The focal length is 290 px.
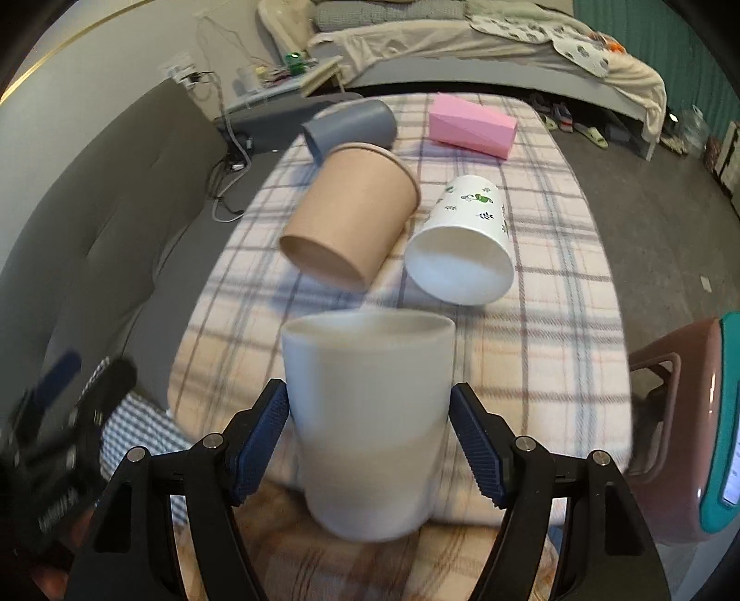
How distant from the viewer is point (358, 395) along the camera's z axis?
3.34 inches

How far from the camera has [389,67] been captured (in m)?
1.041

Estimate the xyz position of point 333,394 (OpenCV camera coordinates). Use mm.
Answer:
(-12, 27, 87)

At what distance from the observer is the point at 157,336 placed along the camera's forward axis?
1.773ft

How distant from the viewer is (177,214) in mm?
681

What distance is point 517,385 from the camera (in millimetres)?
163

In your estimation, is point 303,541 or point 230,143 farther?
point 230,143

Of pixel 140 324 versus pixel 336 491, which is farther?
pixel 140 324

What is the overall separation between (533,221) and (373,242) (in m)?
0.157

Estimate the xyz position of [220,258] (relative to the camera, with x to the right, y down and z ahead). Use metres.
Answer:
(-0.168, -0.058, 0.286)

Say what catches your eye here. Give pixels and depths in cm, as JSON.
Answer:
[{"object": "pink-and-cream plaid blanket", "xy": [532, 352], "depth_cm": 17.1}, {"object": "brown paper cup", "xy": [356, 217], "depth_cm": 17.5}, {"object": "pink box", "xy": [472, 125], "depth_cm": 25.0}, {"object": "grey plastic cup", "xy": [356, 123], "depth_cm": 27.2}, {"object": "white leaf-printed paper cup", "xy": [467, 236], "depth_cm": 15.2}, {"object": "upright white cup", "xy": [368, 416], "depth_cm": 8.6}]

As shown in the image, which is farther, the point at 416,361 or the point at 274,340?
the point at 274,340

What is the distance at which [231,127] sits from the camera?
76.3 centimetres

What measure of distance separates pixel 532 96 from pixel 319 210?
5.799 ft

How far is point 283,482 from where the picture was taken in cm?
16.8

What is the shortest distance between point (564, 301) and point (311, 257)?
0.628 ft

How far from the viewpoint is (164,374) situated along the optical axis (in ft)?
1.587

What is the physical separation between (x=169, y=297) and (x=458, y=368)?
2.287 feet
